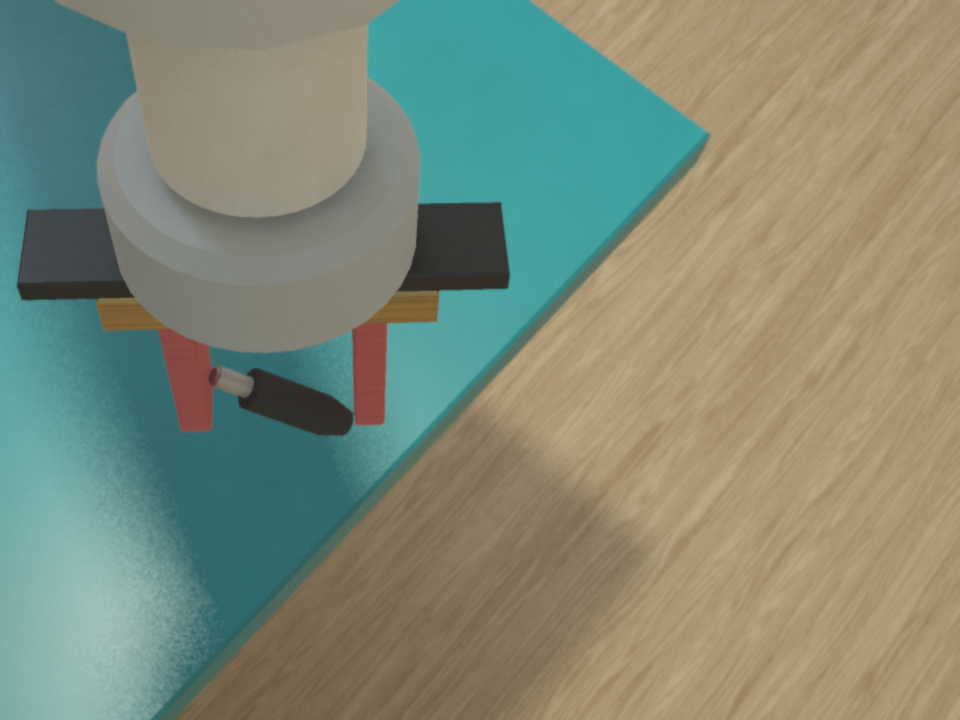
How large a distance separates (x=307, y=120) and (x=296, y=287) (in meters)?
0.03

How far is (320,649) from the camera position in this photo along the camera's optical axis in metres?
1.14

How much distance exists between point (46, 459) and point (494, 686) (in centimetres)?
70.5

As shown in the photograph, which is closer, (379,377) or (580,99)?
(379,377)

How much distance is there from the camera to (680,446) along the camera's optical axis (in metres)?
1.26

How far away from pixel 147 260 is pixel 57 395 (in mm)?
303

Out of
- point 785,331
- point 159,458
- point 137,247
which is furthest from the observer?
point 785,331

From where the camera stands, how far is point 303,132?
8.90 inches

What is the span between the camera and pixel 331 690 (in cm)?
112.6

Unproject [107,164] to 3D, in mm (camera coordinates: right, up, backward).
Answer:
(-72, 38, -251)

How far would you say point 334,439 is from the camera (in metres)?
0.53

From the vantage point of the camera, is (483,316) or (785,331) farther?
(785,331)

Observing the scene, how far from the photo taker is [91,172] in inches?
22.41

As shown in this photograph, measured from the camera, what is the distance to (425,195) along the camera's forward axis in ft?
1.92

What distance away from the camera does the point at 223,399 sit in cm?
53.2

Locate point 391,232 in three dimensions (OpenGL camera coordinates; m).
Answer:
(-0.017, 0.025, -0.250)

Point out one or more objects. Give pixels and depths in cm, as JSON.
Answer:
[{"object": "plug", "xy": [285, 401], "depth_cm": 32.7}]
